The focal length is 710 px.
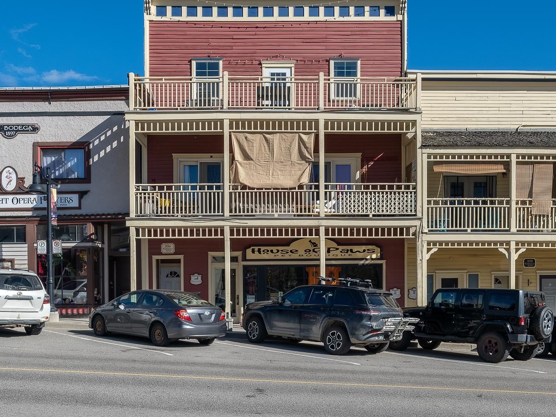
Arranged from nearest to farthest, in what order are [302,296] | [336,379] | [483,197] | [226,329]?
1. [336,379]
2. [302,296]
3. [226,329]
4. [483,197]

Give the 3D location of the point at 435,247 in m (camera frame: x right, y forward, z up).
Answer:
(4.91, 22.18, -1.21)

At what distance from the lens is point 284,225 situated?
70.2 feet

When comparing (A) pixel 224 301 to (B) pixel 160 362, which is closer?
(B) pixel 160 362

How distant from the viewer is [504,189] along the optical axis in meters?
24.4

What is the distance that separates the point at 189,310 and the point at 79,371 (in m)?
3.96

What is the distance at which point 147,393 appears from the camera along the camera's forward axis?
1056cm

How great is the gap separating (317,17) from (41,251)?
40.3ft

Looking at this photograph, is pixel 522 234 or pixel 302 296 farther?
pixel 522 234

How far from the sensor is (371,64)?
24764 millimetres

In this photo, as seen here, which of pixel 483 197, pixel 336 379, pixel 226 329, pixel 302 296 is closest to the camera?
pixel 336 379

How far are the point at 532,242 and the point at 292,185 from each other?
776 cm

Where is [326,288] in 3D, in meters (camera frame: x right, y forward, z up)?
(1.10, 16.29, -1.83)

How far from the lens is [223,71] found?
23.7m

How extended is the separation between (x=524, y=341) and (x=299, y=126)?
9822 mm

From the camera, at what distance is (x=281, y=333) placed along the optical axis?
1691cm

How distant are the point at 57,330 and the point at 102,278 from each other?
4.33m

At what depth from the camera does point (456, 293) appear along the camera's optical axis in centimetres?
1621

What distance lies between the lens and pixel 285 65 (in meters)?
24.6

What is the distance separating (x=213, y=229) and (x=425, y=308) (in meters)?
7.64

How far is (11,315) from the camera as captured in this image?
1634 cm

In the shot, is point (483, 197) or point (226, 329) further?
point (483, 197)

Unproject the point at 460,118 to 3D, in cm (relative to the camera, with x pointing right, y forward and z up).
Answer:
(642, 2494, 318)
